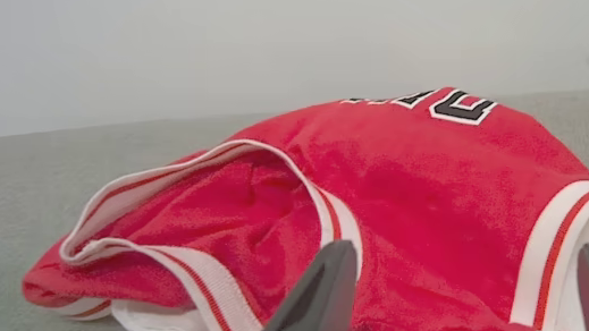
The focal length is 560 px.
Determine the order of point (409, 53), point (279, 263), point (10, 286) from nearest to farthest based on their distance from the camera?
1. point (279, 263)
2. point (10, 286)
3. point (409, 53)

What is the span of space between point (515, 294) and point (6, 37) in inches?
29.68

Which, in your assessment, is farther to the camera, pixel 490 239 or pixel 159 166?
pixel 159 166

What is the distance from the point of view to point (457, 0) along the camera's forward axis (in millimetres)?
588

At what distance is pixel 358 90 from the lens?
67.4 cm

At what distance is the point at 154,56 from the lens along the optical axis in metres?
0.74

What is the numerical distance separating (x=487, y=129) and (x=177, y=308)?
157mm

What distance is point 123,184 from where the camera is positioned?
282 mm

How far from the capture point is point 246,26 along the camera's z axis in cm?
68.4

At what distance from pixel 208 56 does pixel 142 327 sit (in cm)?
48.9

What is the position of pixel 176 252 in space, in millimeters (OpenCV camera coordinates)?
(-47, 36, 256)

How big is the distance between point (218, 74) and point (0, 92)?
0.30 meters

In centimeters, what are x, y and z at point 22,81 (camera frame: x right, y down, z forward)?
(-33.1, -10.7, 81.8)

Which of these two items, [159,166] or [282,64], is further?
[282,64]

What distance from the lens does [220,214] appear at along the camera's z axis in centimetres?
27.4

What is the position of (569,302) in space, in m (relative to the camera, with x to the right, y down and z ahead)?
(0.100, 0.052, 0.192)

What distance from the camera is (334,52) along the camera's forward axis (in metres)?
0.66

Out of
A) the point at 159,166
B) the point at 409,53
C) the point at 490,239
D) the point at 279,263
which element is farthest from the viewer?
the point at 409,53

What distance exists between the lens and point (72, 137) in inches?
22.17

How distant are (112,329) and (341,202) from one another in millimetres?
129

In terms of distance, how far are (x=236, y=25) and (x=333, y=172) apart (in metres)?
0.46

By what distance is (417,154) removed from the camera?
9.46 inches

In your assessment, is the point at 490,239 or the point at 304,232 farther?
the point at 304,232
